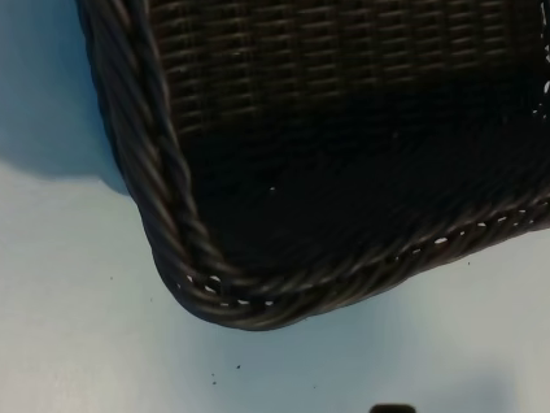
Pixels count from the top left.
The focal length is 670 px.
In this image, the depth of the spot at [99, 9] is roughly 153 millimetres.
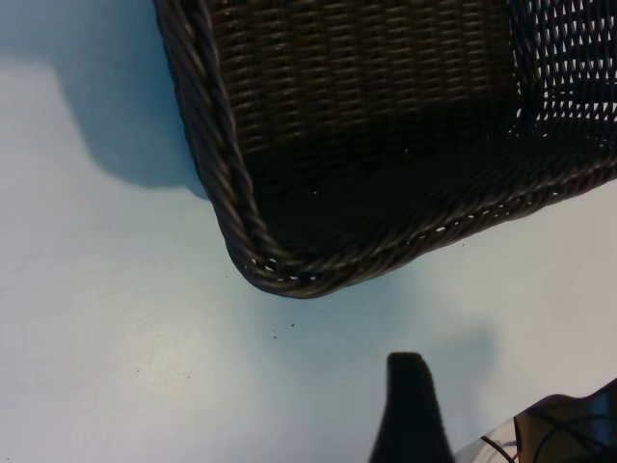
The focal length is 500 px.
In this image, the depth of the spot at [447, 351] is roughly 303 millimetres.
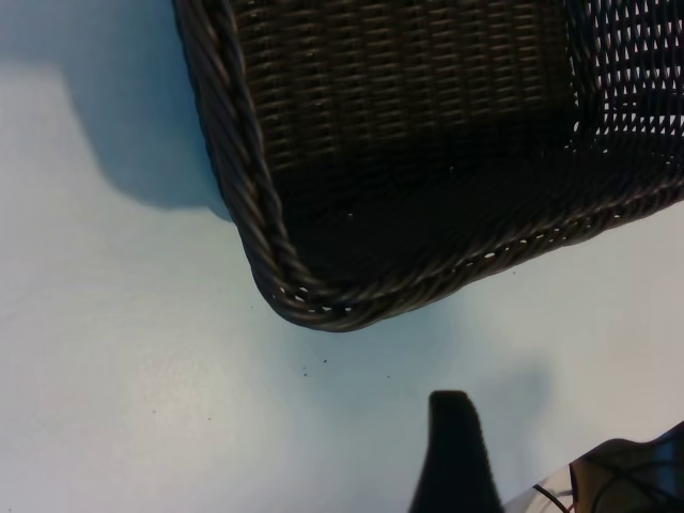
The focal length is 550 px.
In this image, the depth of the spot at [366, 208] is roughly 240 millimetres.
